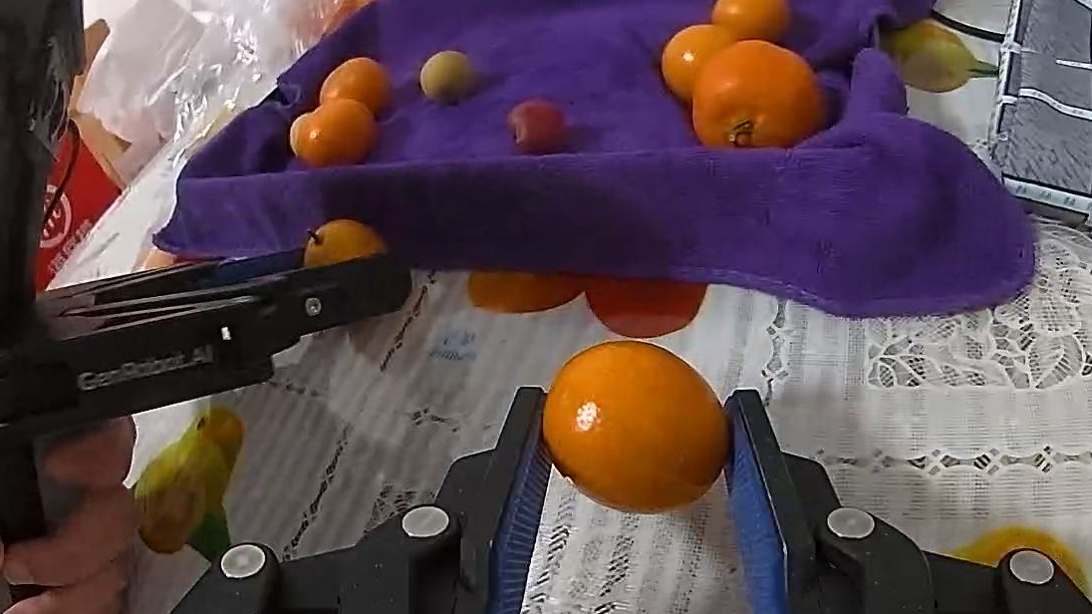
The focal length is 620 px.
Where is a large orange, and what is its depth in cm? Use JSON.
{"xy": [634, 424], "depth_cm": 10.0}
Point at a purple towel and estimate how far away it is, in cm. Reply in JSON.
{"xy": [877, 216], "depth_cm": 14.4}
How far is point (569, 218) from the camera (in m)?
0.183
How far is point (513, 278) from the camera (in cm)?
20.1
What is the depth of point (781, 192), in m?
0.152
